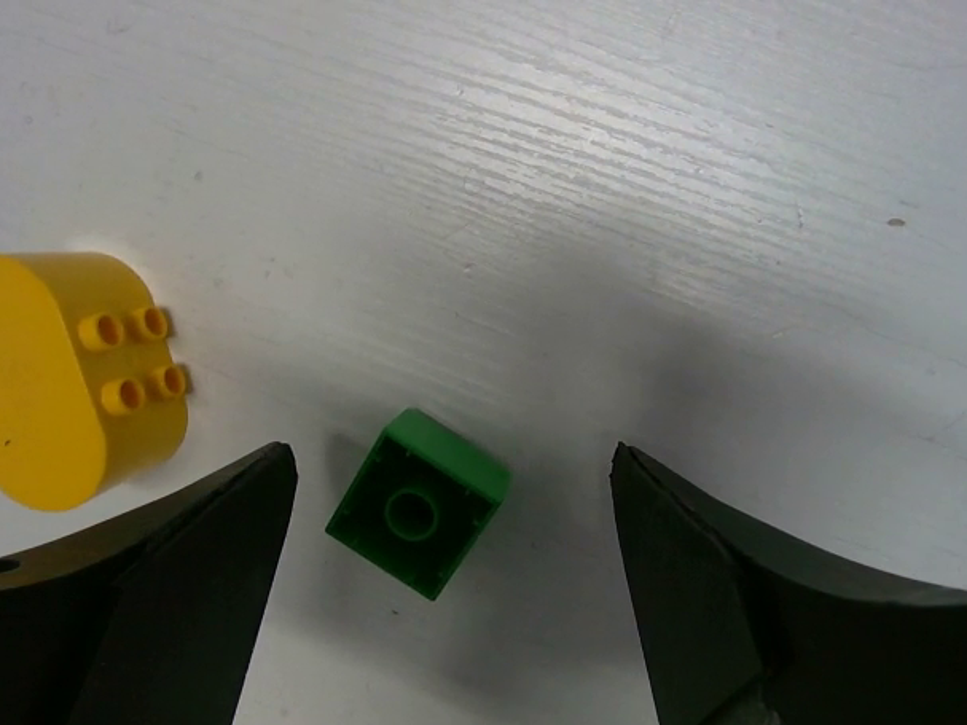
After the wrist spins the camera half a turn around its viewing axis, where would the yellow brick located at [64, 375] be relative to the green brick located at [418, 502]: left or right? Right.
Panning which way, right or left, would bring the yellow brick located at [64, 375] through the centre of the view before it exits? Left.
If pixels are streamed from the bottom row upward, does the yellow brick located at [64, 375] arrive after the green brick located at [418, 502]? Yes.
